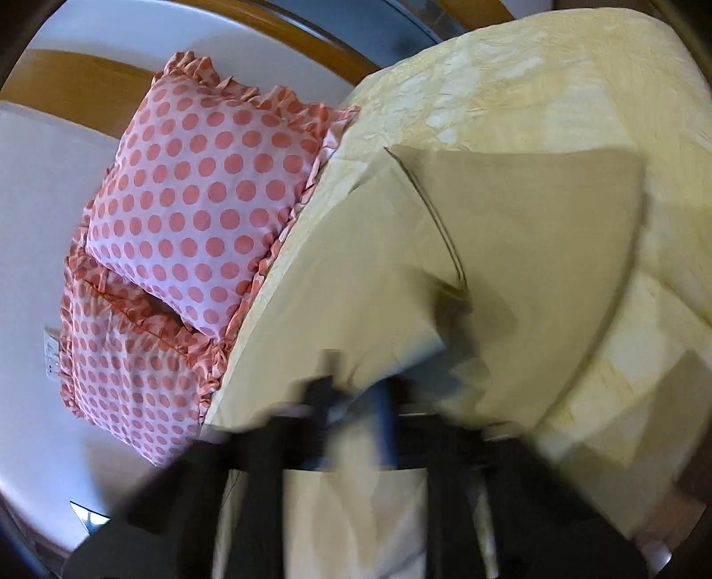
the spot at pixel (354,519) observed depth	100 millimeters
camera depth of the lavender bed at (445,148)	not in frame
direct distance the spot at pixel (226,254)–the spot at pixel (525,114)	374 millimeters
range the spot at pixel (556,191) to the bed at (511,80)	106 millimeters
